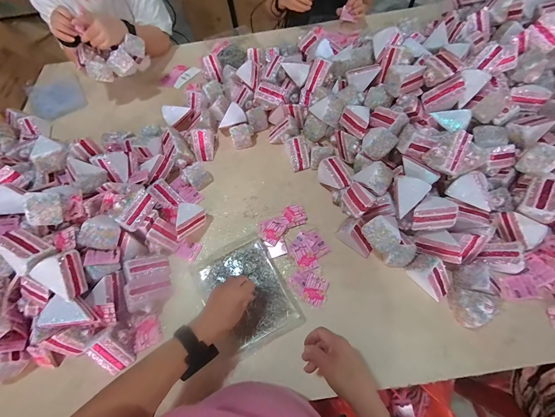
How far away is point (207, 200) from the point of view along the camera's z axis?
68.7 cm

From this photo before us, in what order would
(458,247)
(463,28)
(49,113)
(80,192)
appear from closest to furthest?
(458,247) < (80,192) < (463,28) < (49,113)

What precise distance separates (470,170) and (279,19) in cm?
104.4

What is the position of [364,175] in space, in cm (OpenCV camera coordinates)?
(20.8, -7.9, 58.5)

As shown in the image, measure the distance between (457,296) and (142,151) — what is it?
2.728 feet

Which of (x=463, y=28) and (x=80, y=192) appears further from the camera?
(x=463, y=28)

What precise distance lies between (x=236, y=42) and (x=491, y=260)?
1.11 m

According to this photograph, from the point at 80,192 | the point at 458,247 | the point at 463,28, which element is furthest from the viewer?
the point at 463,28

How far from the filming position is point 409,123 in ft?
1.93

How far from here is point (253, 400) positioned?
0.36 m

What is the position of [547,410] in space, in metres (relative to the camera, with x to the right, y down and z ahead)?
(0.727, 0.543, 0.661)

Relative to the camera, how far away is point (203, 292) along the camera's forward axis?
0.57 metres

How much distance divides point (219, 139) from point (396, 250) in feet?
1.92

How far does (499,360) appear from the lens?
20.57 inches

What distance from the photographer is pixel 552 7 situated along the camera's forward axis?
27.60 inches

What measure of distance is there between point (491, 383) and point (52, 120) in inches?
84.18

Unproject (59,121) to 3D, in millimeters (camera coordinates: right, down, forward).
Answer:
(-747, -297, 842)

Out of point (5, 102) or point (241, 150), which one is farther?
point (5, 102)

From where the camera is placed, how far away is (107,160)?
23.43 inches

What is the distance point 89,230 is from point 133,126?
52.9 cm

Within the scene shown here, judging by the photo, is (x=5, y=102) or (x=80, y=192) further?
(x=5, y=102)

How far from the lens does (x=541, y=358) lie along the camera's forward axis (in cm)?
50.3

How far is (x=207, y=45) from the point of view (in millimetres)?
970
